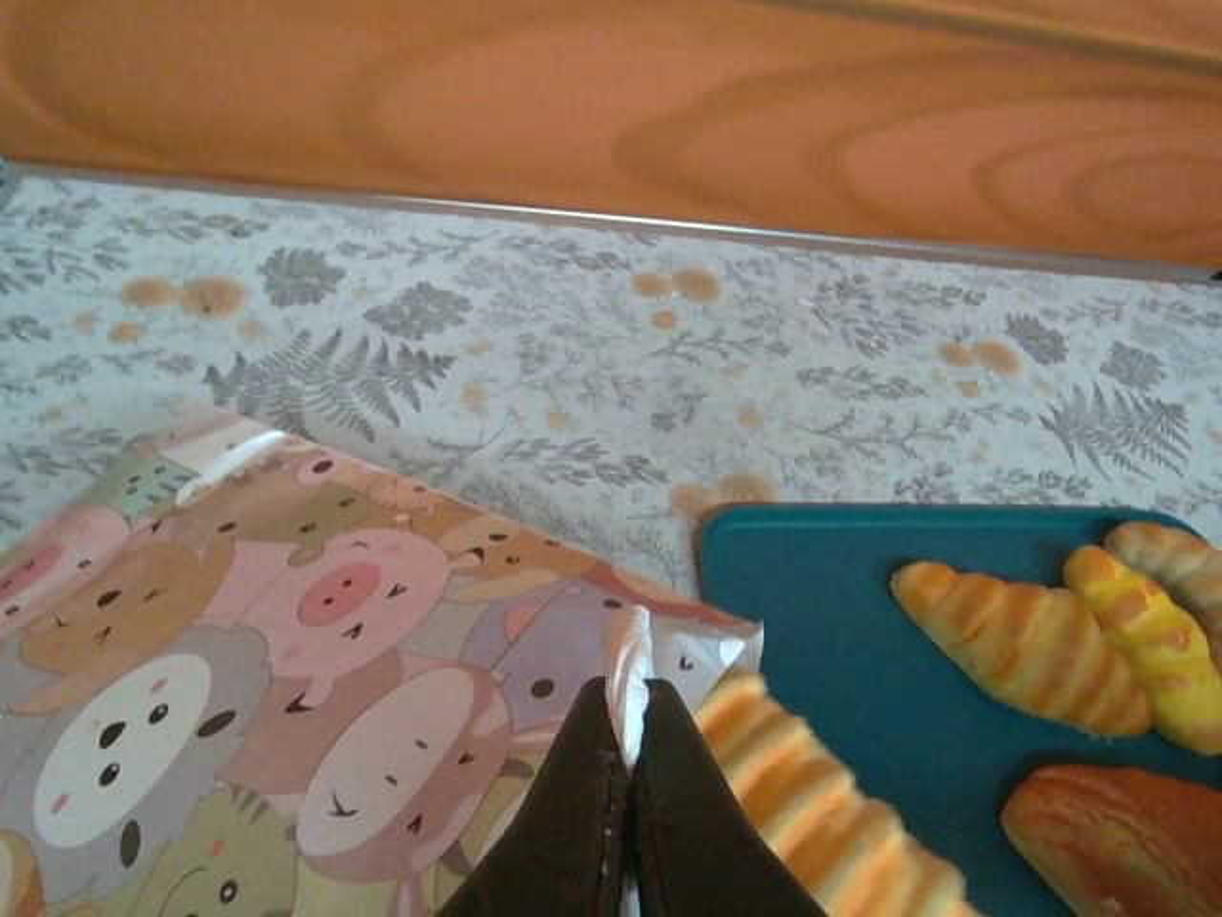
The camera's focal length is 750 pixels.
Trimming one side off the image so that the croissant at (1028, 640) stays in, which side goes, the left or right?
left
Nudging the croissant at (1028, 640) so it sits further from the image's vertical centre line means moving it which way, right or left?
right
